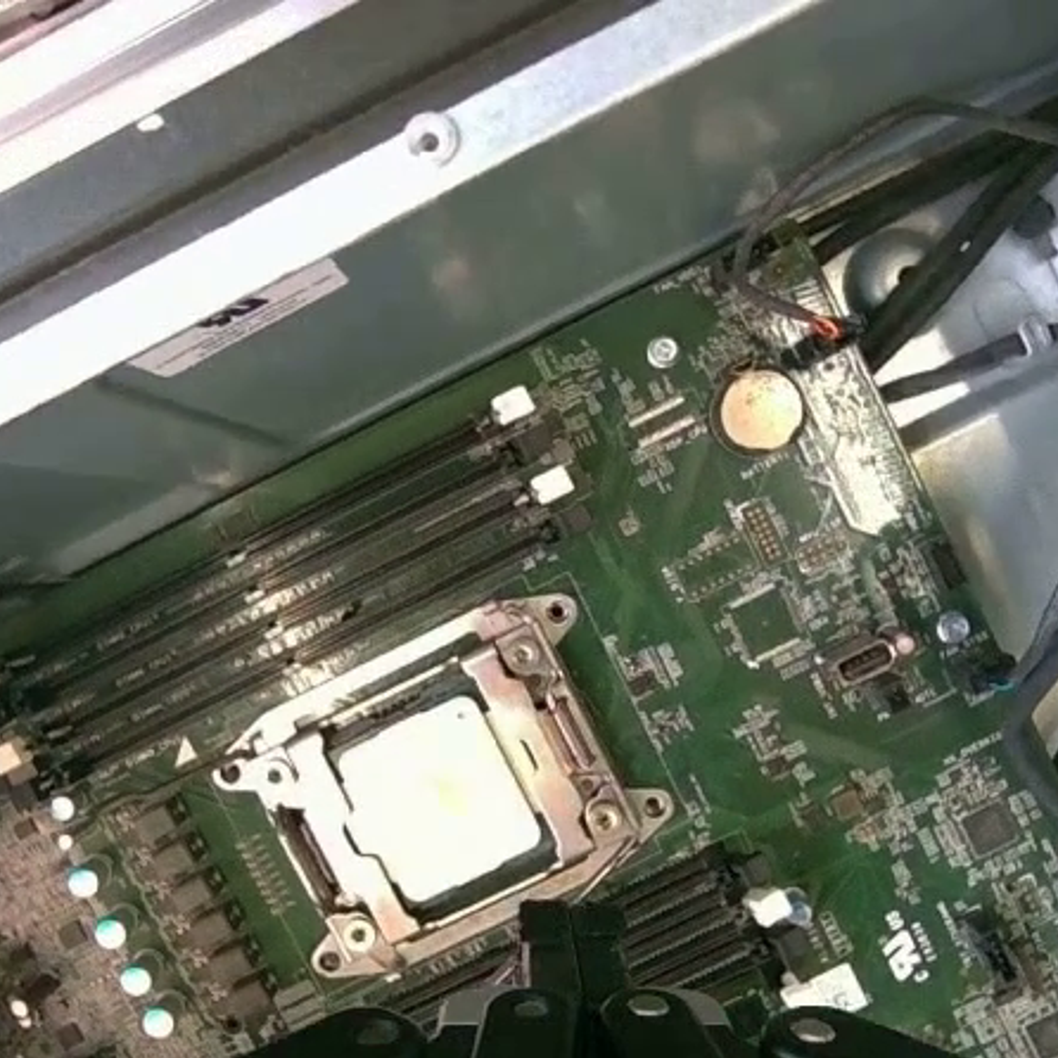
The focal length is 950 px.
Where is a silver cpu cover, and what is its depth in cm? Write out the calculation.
Location: (437, 788)
Edges: (295, 863), (587, 721)
Span in pixels = √((587 − 295)² + (863 − 721)²) = 325 px
Real span ≈ 8.2 cm
Distance from the camera = focal length × real span ÷ span in pixels = 950 × 8.2 ÷ 325 = 24.0 cm
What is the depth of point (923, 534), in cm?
23.6
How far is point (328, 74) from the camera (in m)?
0.084
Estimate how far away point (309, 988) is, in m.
0.246
